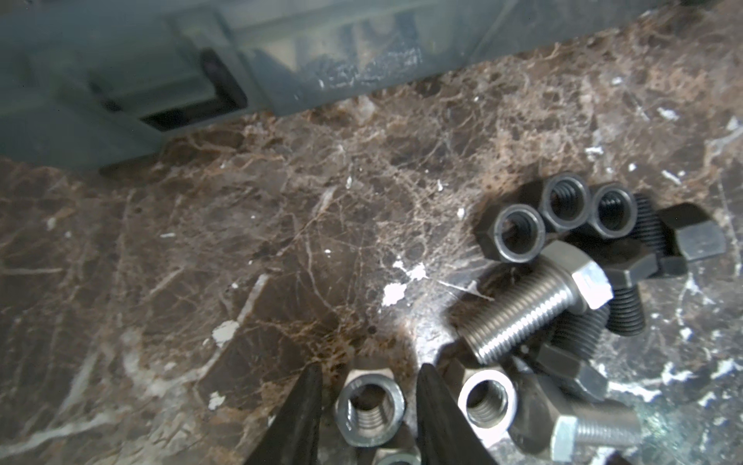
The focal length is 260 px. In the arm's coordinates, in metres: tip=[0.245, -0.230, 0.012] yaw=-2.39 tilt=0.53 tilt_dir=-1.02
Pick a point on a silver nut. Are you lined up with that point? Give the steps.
Silver nut: pixel (370, 406)
Where the gripper would land: (367, 382)
Offset right in the picture ≈ 0.001 m
Offset up in the picture ≈ -0.012 m
Picture right, in the arm's axes = (cos(yaw), sin(yaw)) = (cos(-2.39), sin(-2.39)) = (-0.731, -0.683)
Picture up, in the arm's axes = (-sin(yaw), cos(yaw)) = (0.683, -0.731)
Move = offset right × picture right + offset up × picture up = 0.001 × (-0.731, -0.683) + (-0.012) × (0.683, -0.731) = (-0.009, 0.008) m
New position = tip + move = (0.245, -0.230) + (-0.009, 0.008) = (0.236, -0.222) m
Distance to move = √((-0.009)² + 0.008²) = 0.012 m
Lined up (within 0.02 m)? 0.012 < 0.02, so yes
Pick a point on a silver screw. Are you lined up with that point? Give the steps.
Silver screw: pixel (534, 306)
Where the gripper would land: (367, 382)
Offset right in the picture ≈ 0.057 m
Offset up in the picture ≈ 0.026 m
Picture right, in the arm's axes = (cos(yaw), sin(yaw)) = (cos(-2.39), sin(-2.39)) = (-0.731, -0.683)
Picture up, in the arm's axes = (-sin(yaw), cos(yaw)) = (0.683, -0.731)
Move = offset right × picture right + offset up × picture up = 0.057 × (-0.731, -0.683) + 0.026 × (0.683, -0.731) = (-0.024, -0.058) m
New position = tip + move = (0.245, -0.230) + (-0.024, -0.058) = (0.221, -0.288) m
Distance to move = √((-0.024)² + (-0.058)²) = 0.063 m
Lined up (within 0.02 m)? 0.063 ≥ 0.02, so no
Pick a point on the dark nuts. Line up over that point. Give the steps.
Dark nuts: pixel (567, 202)
Where the gripper would land: (367, 382)
Offset right in the picture ≈ 0.081 m
Offset up in the picture ≈ 0.061 m
Picture right, in the arm's axes = (cos(yaw), sin(yaw)) = (cos(-2.39), sin(-2.39)) = (-0.731, -0.683)
Picture up, in the arm's axes = (-sin(yaw), cos(yaw)) = (0.683, -0.731)
Move = offset right × picture right + offset up × picture up = 0.081 × (-0.731, -0.683) + 0.061 × (0.683, -0.731) = (-0.018, -0.100) m
New position = tip + move = (0.245, -0.230) + (-0.018, -0.100) = (0.227, -0.330) m
Distance to move = √((-0.018)² + (-0.100)²) = 0.102 m
Lined up before the move (within 0.02 m)? 0.102 ≥ 0.02, so no
